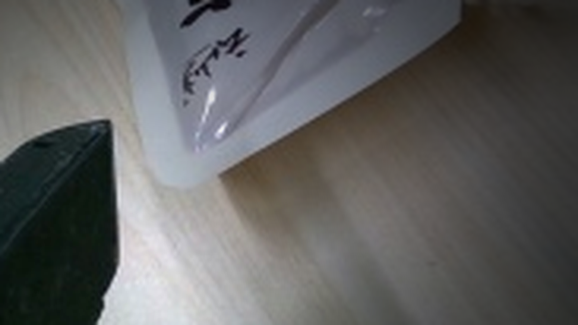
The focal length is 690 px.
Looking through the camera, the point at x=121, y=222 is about 150 millimetres away.
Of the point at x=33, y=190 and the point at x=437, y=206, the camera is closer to the point at x=33, y=190.
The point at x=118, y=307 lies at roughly 143 millimetres from the camera.
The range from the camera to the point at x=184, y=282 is 141 millimetres.
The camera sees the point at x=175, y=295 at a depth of 141 millimetres.
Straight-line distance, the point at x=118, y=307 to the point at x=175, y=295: 13 millimetres.
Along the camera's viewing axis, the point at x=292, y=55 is 133 millimetres out.
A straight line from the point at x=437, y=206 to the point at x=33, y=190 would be 80 millimetres long.
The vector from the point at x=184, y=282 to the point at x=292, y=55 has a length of 51 millimetres.
